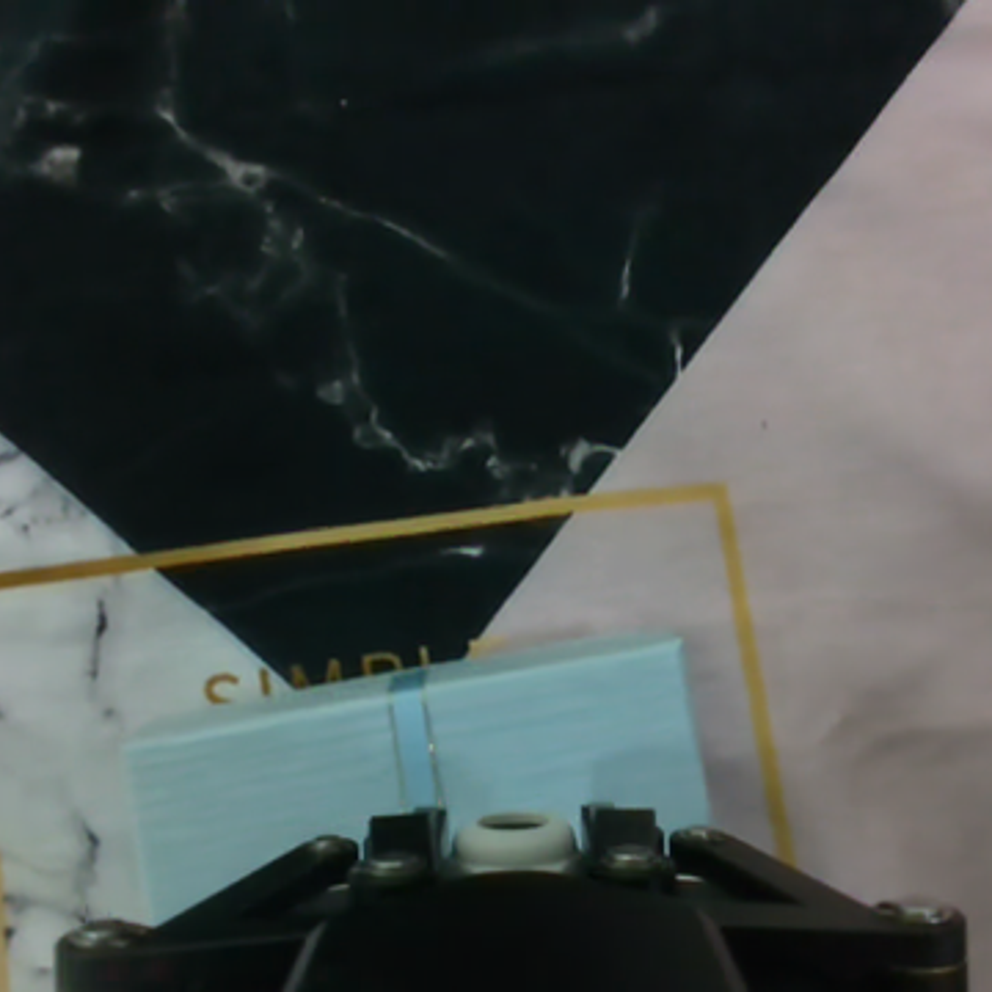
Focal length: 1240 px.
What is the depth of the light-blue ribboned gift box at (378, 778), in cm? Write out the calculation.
True size ~ 15.4 cm
Opposite edges: (135, 823), (693, 721)
Size in the image = sqrt((693 - 135)**2 + (823 - 721)**2) = 567 px
Distance from the camera = focal length * true size / size in the image = 1240 * 15.4 / 567 = 33.7 cm
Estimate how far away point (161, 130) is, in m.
0.398
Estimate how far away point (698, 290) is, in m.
0.407
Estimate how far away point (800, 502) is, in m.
0.407
